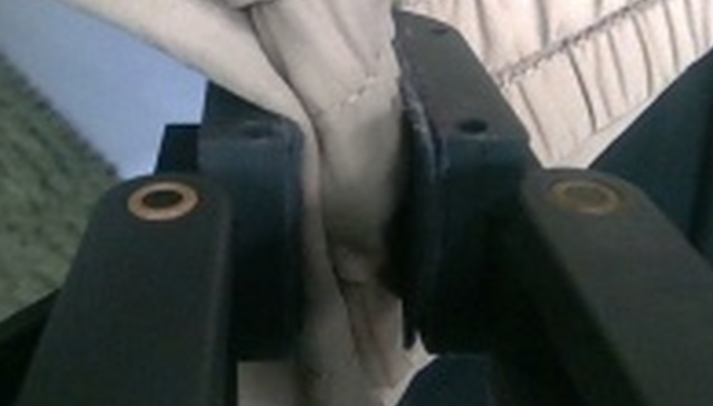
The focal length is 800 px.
**How far does the spot at pixel (440, 89) lie from the point of view of this shot?**
3.8 inches

**Looking at this photo, what's the depth of the spot at pixel (319, 224)?**
3.8 inches

**Range to the spot at pixel (239, 129)?**
3.4 inches

**How much more distant from the viewpoint is the spot at pixel (396, 272) than the spot at pixel (605, 268)?**
1.2 inches

**How far does the camera sit from the spot at pixel (612, 298)?**
2.7 inches

